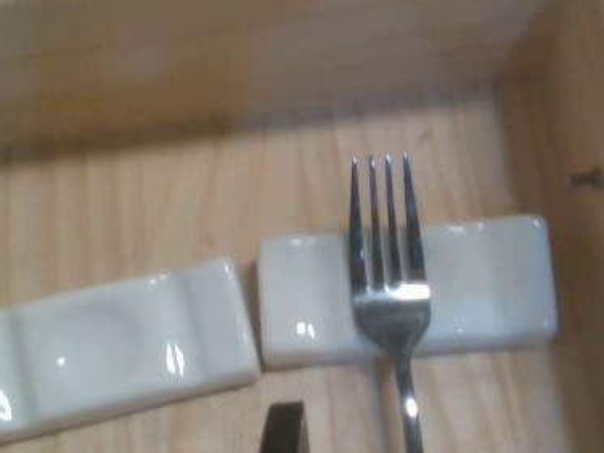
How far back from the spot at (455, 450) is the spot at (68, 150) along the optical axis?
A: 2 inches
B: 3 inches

A: 2 inches

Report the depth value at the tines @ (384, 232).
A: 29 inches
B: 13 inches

B: 13 inches

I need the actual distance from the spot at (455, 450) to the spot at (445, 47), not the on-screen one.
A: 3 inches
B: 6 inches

B: 6 inches

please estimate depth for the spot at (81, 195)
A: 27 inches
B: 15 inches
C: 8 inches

B: 15 inches

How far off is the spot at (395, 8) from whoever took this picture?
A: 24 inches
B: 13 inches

B: 13 inches

